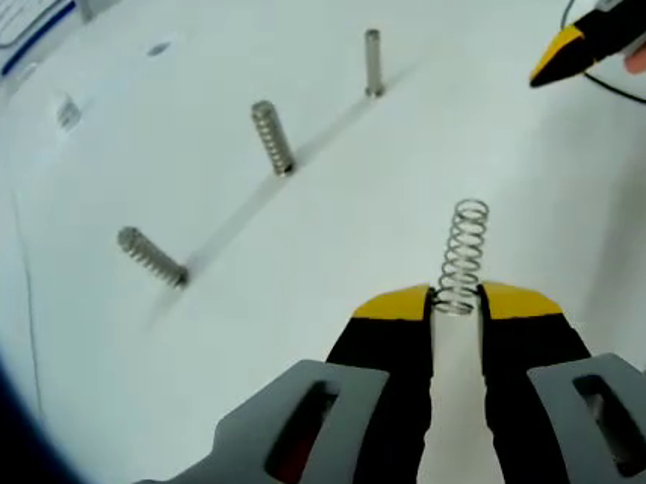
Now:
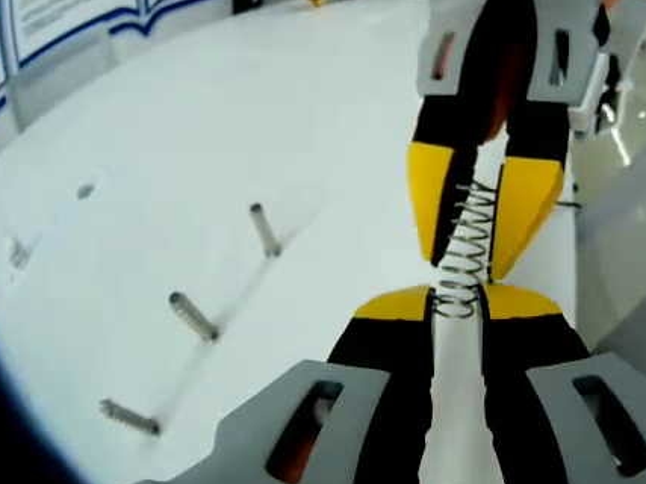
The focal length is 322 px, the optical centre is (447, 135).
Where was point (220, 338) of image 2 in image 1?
[295, 172]
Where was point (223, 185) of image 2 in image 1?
[322, 38]
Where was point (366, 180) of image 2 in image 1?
[478, 49]
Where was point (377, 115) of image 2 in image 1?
[486, 1]
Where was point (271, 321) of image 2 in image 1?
[364, 161]
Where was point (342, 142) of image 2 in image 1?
[452, 16]
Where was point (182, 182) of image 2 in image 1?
[275, 36]
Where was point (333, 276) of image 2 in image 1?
[440, 124]
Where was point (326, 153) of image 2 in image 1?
[435, 22]
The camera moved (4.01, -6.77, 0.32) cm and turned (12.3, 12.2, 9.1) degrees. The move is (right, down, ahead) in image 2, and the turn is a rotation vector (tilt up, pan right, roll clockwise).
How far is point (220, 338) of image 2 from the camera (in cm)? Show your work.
In image 1: (295, 172)
Lens distortion: too large to triangulate
Depth by eye: about 16.3 cm
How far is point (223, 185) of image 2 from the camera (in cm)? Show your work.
In image 1: (322, 38)
Lens distortion: too large to triangulate
Depth by eye: about 29.9 cm
